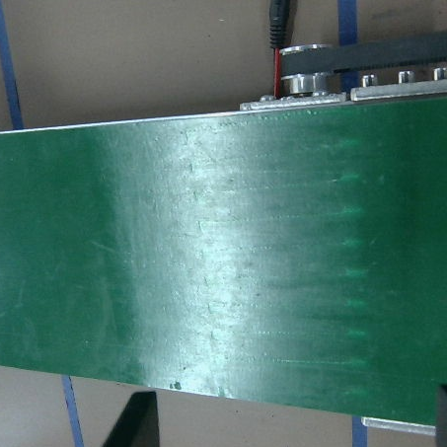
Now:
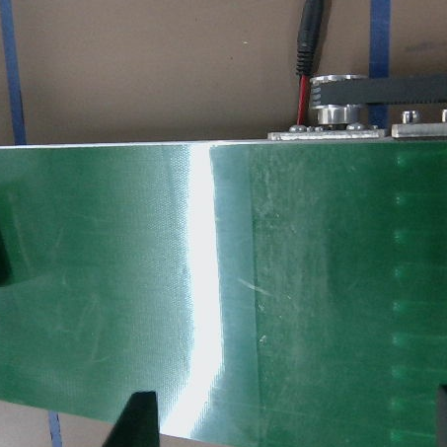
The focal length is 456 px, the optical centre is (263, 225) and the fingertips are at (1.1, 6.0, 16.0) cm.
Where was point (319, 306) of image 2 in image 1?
[297, 263]
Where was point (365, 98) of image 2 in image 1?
[332, 65]
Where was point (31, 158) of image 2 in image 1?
[27, 141]
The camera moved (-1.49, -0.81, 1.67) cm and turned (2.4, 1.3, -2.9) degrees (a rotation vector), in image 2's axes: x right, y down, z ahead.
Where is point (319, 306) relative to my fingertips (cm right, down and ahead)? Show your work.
Match in image 1: (297, 263)
Lens distortion: small
Without the rotation = (297, 263) rotated by (-2.4, -1.3, 2.9) degrees = (284, 284)
Parallax in x = 284 − 319 = -35 px
Pixels from centre = 284 − 263 = 21 px
Depth = (focal length × move right − pixels from centre × move ahead) / parallax = (456 × (-1.49) − 21 × 1.67) / (-35) = (-679.44 − 35.07) / (-35) = -714.51 / (-35) = 20.4 cm
Right of the camera = (x − centre x) × depth / focal length = (319 − 263) × 20.4 / 456 = 2.5 cm
Down from the camera = (y − centre y) × depth / focal length = (306 − 225) × 20.4 / 456 = 3.6 cm
Offset = (right, down, depth) − fingertips = (2.5, 3.6, 20.4) − (1.1, 6.0, 16.0) = (1.4, -2.4, 4.4) cm
Would the fingertips close on that exact spot? no
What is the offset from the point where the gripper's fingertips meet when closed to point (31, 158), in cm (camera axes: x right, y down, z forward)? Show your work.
Match in image 1: (27, 141)
Lens distortion: small
Without the rotation = (27, 141) rotated by (-2.4, -1.3, 2.9) degrees = (20, 148)
Parallax in x = 20 − 31 = -11 px
Pixels from centre = 20 − 263 = -243 px
Depth = (focal length × move right − pixels from centre × move ahead) / parallax = (456 × (-1.49) − (-243) × 1.67) / (-11) = (-679.44 − (-405.81)) / (-11) = -273.63 / (-11) = 24.9 cm
Right of the camera = (x − centre x) × depth / focal length = (31 − 263) × 24.9 / 456 = -12.7 cm
Down from the camera = (y − centre y) × depth / focal length = (158 − 225) × 24.9 / 456 = -3.7 cm
Offset = (right, down, depth) − fingertips = (-12.7, -3.7, 24.9) − (1.1, 6.0, 16.0) = (-13.8, -9.7, 8.9) cm
Would the fingertips close on that exact spot? no
